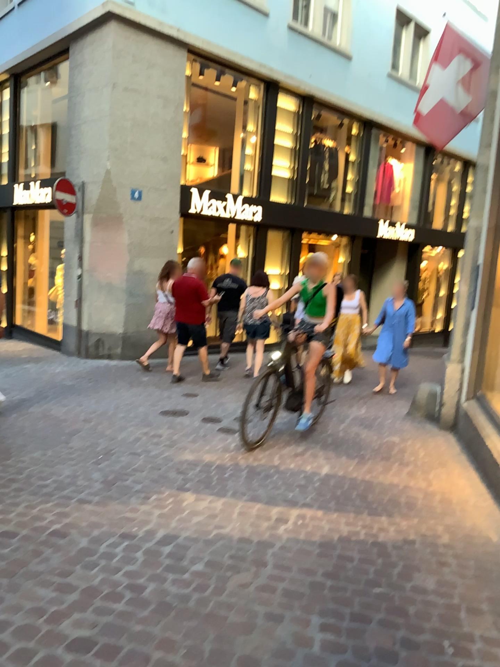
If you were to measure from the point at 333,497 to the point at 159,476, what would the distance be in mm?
1198

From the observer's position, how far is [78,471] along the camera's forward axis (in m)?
3.76

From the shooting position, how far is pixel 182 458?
14.0 ft

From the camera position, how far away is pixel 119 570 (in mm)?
2535

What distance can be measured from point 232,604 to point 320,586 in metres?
0.45

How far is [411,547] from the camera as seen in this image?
304 centimetres

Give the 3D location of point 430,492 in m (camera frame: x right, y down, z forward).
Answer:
(1.29, 1.19, 3.96)

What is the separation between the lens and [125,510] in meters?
3.21

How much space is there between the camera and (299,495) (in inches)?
146

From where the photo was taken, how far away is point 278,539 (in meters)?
3.01

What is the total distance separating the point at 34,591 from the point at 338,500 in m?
2.02

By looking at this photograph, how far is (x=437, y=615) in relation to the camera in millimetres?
2375

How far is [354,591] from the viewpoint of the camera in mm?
2521

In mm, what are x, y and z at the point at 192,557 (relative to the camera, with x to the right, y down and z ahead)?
(-276, 1134, 2717)

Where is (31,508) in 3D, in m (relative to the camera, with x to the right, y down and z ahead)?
(-1.23, 1.03, 3.13)
